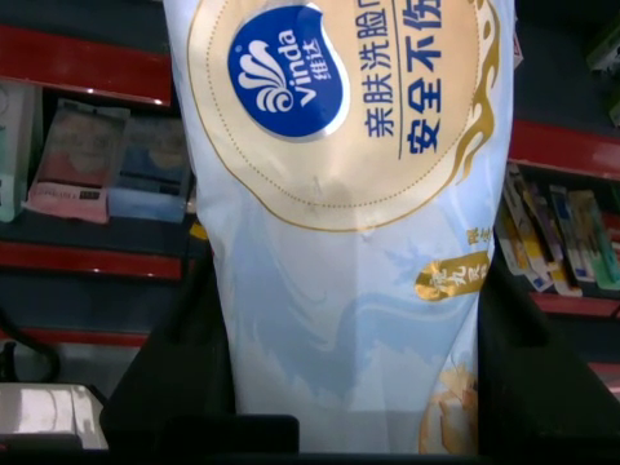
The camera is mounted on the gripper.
[request] How much distance separates the camera from the spot at pixel (x=18, y=234)? Reply in plain English.
[reply] 65 centimetres from the camera.
[request] What is the distance between the camera and the spot at pixel (x=18, y=22)? Reply in plain English.
[reply] Roughly 31 centimetres.
[request] How much extra distance from the camera does the spot at pixel (x=136, y=120) have compared with the spot at pixel (x=605, y=27)? Reply in plain English.
[reply] 28 centimetres, approximately.
[request] Please report the distance between the lens and the spot at pixel (x=589, y=40). Reply in plain English.
[reply] It's roughly 46 centimetres from the lens.
